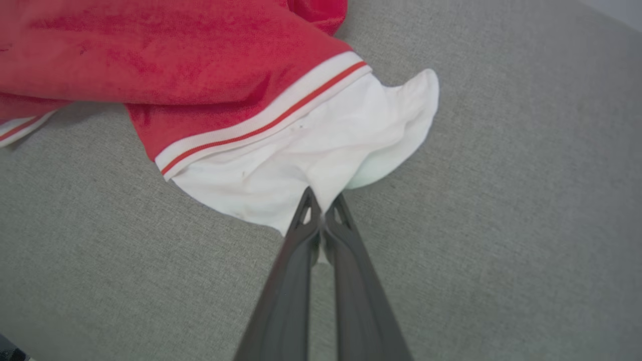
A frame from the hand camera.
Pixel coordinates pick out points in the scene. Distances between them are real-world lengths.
distance from the spot at pixel (134,124) to the spot at pixel (580,114)? Reply in plain English.
=> 333 millimeters or so.
Can you tell me whether the spot at pixel (580,114) or the spot at pixel (258,140) is closer to the camera? Reply in plain English.
=> Closer: the spot at pixel (258,140)
What's the range from the camera to the spot at pixel (454,294)? Reply in plain English.
=> Approximately 155 millimeters.
Estimate, in the real 3D scene, the distance from the spot at pixel (454,294) to the spot at pixel (258,140). Reply in plain English.
=> Somewhere around 159 millimeters.
How far is the spot at pixel (59,206) from the spot at pixel (182,283)? Reply in plain English.
=> Around 104 millimeters.
Would the spot at pixel (134,124) be more than 80 millimeters from the camera in this shot?
=> yes
